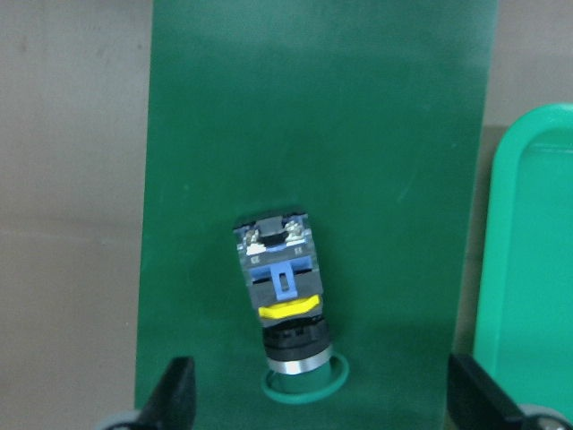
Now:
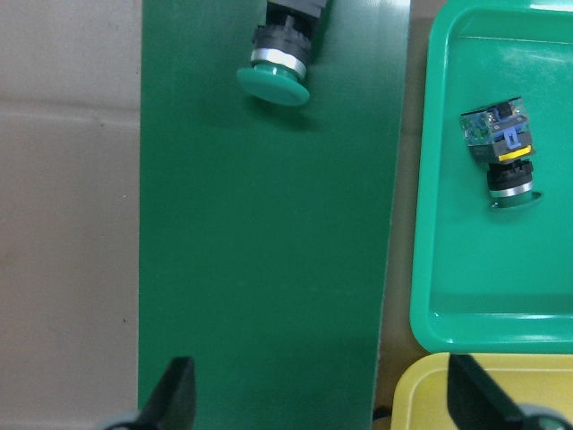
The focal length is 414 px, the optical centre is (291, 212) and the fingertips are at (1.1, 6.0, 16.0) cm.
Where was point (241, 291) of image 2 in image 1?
out of view
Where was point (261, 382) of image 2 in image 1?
out of view
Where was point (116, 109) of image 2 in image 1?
[118, 228]
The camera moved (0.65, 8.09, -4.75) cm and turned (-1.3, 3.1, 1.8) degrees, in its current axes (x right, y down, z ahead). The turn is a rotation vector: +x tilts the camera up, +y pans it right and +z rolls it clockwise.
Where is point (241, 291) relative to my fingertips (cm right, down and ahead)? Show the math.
Match in image 1: out of view, so can't triangulate
Depth ≈ 24.6 cm
Right of the camera = (x − centre x) × depth / focal length = (241 − 291) × 24.6 / 414 = -3.0 cm
Down from the camera = (y − centre y) × depth / focal length = (291 − 212) × 24.6 / 414 = 4.7 cm
Offset = (right, down, depth) − fingertips = (-3.0, 4.7, 24.6) − (1.1, 6.0, 16.0) = (-4.1, -1.3, 8.6) cm
Is that point where the fingertips would close? no
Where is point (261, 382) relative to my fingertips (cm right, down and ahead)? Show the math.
Match in image 1: out of view, so can't triangulate
Depth ≈ 25.6 cm
Right of the camera = (x − centre x) × depth / focal length = (261 − 291) × 25.6 / 414 = -1.9 cm
Down from the camera = (y − centre y) × depth / focal length = (382 − 212) × 25.6 / 414 = 10.5 cm
Offset = (right, down, depth) − fingertips = (-1.9, 10.5, 25.6) − (1.1, 6.0, 16.0) = (-3.0, 4.5, 9.6) cm
Is that point where the fingertips would close? no
